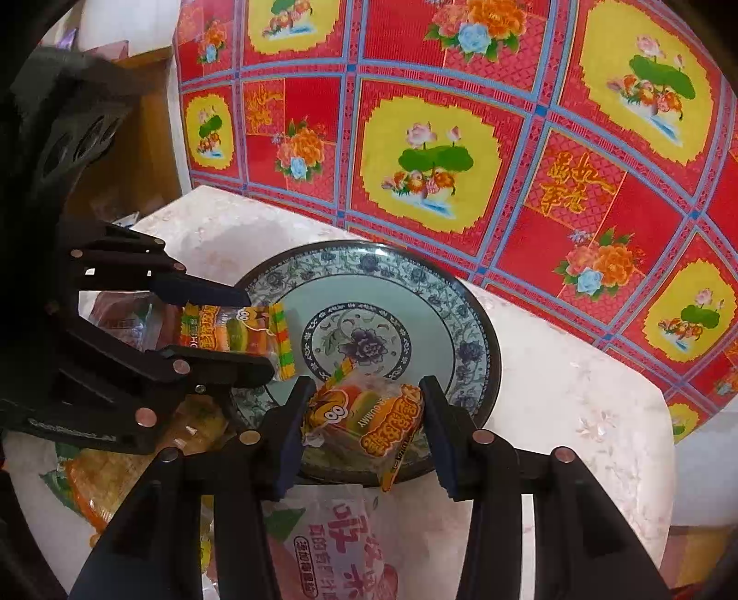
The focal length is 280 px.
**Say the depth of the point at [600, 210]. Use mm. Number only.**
147

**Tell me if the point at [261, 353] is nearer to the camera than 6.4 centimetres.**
Nope.

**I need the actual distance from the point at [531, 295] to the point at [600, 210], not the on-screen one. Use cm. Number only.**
10

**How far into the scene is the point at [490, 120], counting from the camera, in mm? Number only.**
153

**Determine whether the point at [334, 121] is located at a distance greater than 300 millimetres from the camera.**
Nope.

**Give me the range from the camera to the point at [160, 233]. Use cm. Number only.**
24

